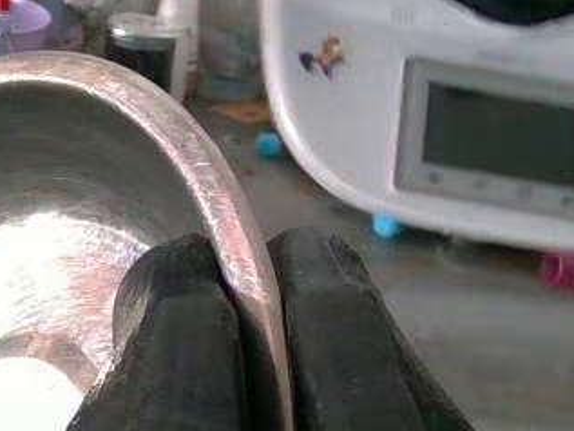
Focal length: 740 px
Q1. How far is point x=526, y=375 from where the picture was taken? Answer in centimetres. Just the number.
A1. 32.1

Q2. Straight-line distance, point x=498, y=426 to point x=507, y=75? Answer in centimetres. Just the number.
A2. 23.1

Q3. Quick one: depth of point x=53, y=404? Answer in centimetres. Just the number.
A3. 14.2

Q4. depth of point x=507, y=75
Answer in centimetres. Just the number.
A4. 44.3

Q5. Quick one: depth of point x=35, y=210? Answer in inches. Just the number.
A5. 6.1

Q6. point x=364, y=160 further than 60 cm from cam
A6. Nope

